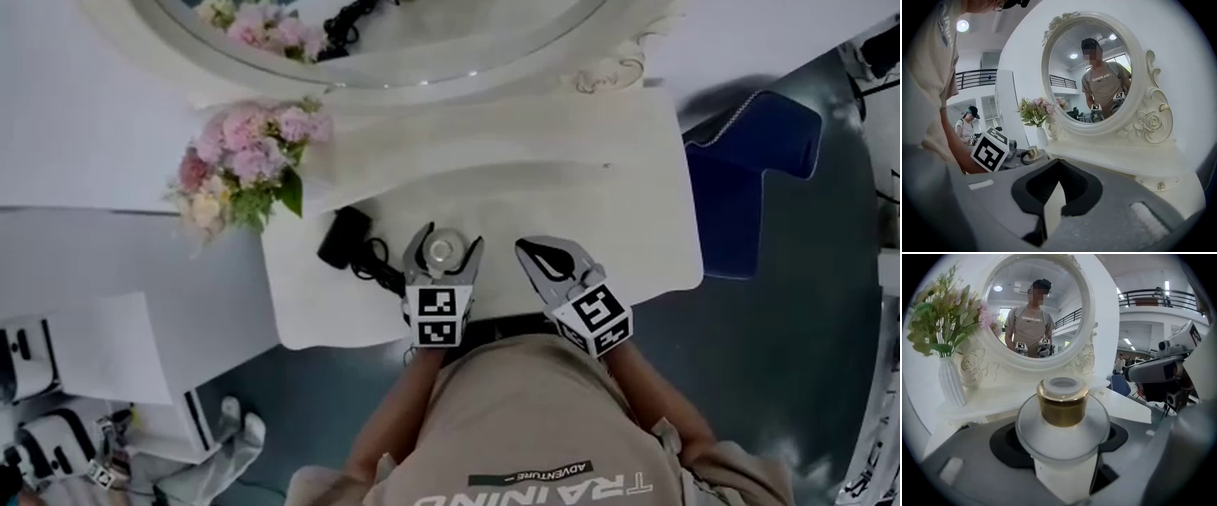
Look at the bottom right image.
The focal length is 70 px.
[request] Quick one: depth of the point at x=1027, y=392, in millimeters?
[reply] 222 mm
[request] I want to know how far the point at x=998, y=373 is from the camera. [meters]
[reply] 0.21 m
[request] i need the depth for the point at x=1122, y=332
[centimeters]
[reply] 266 cm
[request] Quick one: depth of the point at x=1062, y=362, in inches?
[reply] 12 in
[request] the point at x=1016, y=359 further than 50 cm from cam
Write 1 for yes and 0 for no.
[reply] 0
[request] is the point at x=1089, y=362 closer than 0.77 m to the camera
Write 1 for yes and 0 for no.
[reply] 1
